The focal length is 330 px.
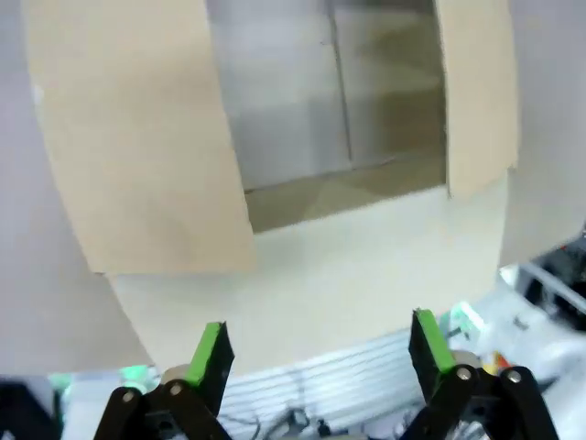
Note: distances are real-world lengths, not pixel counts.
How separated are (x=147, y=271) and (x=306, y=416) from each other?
0.636 metres

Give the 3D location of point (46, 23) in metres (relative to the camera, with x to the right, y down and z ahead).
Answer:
(-0.140, -0.114, 0.125)

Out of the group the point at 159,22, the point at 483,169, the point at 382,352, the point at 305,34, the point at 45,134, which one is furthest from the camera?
the point at 382,352

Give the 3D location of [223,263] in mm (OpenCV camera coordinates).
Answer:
(-37, 20, 172)

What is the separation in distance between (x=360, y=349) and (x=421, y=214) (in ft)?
1.504

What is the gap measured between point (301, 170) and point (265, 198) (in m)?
0.054

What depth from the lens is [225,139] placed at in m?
0.144

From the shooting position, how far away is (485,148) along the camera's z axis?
0.207 m

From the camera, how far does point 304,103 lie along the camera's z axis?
11.44 inches

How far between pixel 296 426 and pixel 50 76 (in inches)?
28.62

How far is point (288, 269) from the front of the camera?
24.1 centimetres

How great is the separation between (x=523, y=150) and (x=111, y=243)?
49.7 cm

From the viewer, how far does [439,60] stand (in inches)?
12.03

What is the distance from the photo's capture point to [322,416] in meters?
0.684

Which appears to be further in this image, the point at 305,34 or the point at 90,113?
the point at 305,34

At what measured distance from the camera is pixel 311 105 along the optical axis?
0.962 ft

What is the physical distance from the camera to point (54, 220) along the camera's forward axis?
0.887 feet

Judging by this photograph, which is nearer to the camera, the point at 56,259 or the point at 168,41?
the point at 168,41

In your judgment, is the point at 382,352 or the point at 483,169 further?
the point at 382,352

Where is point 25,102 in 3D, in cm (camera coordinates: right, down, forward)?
(-24.8, -11.3, 22.0)

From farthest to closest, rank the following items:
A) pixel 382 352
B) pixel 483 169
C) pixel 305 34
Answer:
pixel 382 352
pixel 305 34
pixel 483 169

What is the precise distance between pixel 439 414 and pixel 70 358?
1.412 ft

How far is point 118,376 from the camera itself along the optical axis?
19.25 inches
